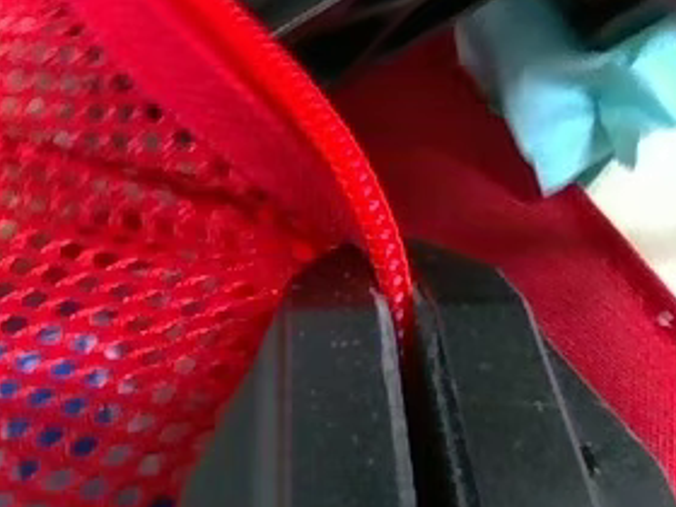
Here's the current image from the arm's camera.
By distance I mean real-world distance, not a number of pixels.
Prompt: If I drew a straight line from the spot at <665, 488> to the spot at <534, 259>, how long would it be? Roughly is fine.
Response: I get 7 cm.

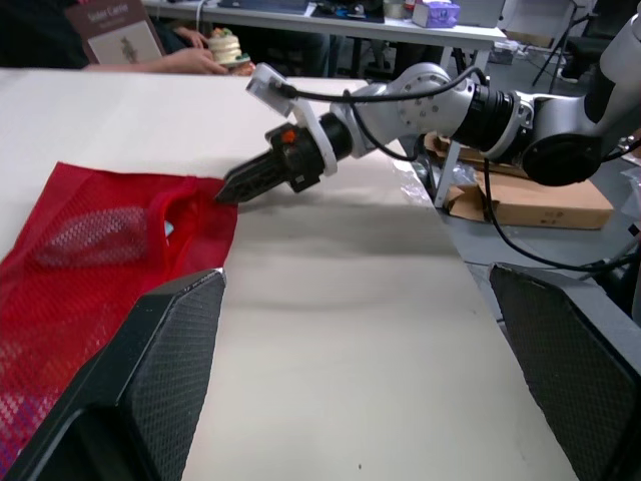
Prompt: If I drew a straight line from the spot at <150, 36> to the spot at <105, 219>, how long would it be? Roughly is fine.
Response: I get 79 cm.

